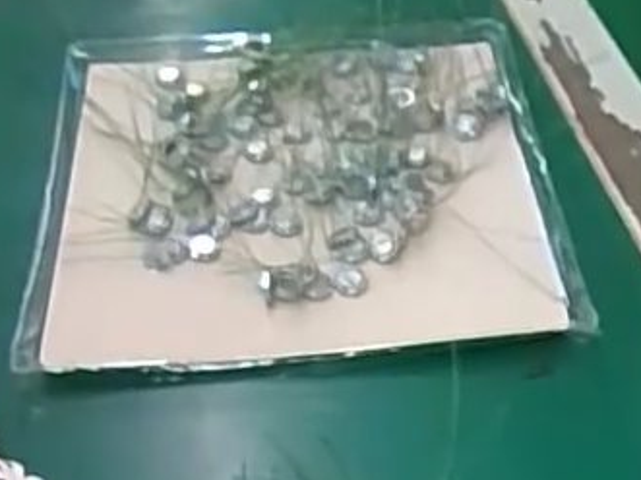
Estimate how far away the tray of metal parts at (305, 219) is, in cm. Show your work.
Opposite edges: (14, 364), (593, 310)
Actual size: about 23.9 cm
Size in pixels = sqrt((593 - 14)^2 + (364 - 310)^2) = 582 px
Focal length: about 1120 px
Depth = focal length * actual size / size in pixels = 1120 * 23.9 / 582 = 46.0 cm
